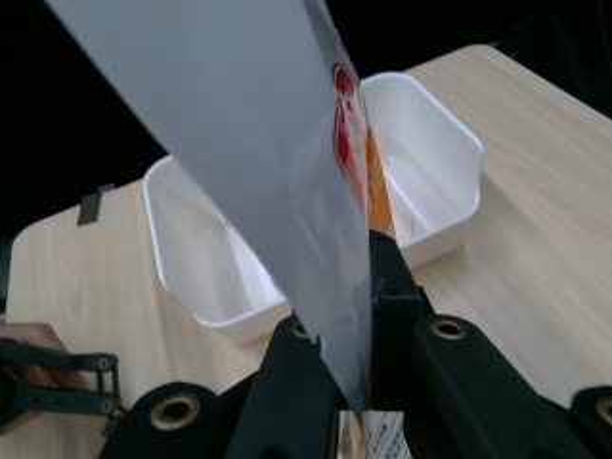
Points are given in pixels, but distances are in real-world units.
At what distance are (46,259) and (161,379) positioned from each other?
0.206 meters

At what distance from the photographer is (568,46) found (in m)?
1.125

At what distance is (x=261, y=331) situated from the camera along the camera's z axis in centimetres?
31.1

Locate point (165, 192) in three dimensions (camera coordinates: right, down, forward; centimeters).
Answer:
(-11.5, -3.1, 34.2)

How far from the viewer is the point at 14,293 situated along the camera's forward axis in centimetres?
40.6

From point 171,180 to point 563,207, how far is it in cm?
32.9

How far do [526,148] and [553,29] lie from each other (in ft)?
3.254

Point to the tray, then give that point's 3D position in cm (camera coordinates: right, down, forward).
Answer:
[442,109], at (10.3, -9.0, 31.0)

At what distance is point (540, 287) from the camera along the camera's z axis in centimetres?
30.7

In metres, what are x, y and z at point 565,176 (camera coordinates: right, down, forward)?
(0.232, -0.047, 0.366)

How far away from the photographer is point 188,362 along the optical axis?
0.327m

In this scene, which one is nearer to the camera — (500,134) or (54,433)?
(54,433)

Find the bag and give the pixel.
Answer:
(261, 144)

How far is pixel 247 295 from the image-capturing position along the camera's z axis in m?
0.353

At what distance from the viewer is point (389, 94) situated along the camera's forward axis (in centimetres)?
36.4

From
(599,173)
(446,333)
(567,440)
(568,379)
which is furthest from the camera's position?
(599,173)

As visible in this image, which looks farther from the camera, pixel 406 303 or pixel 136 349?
pixel 136 349

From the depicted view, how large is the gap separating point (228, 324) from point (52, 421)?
0.168m

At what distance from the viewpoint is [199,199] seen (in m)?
0.374
